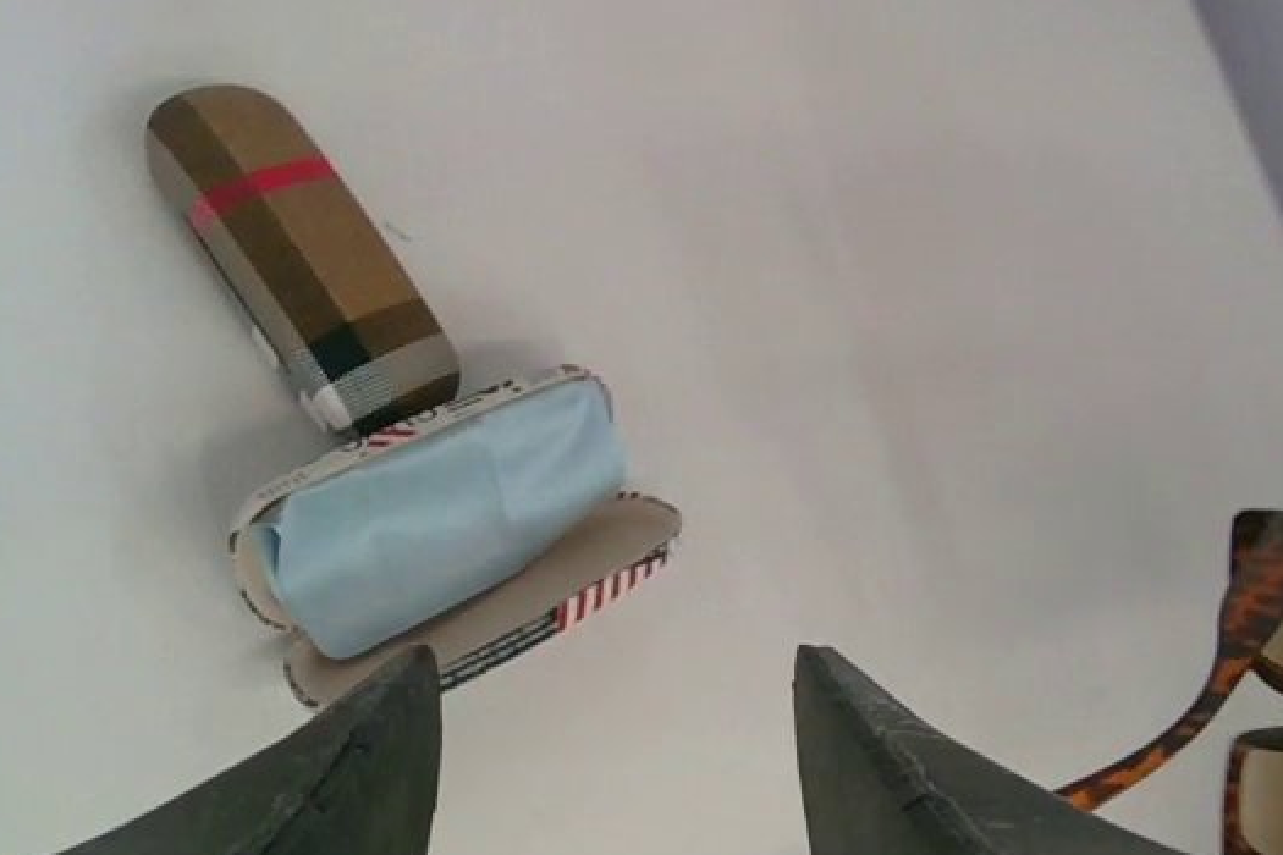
- Teleop here, how wide is the closed plaid case seen at <296, 247> so I can set the jaws in m? No need to be exact. Tell me briefly.
- 0.06m, roughly.
- Estimate depth: the light blue cloth seen at <431, 528>. I need it in m. No need to be exact. Tell me briefly.
- It's about 0.40m away.
- Depth reading at the closed plaid case seen at <296, 247> in m? No need to be exact. Tell me briefly.
- Its depth is about 0.39m.
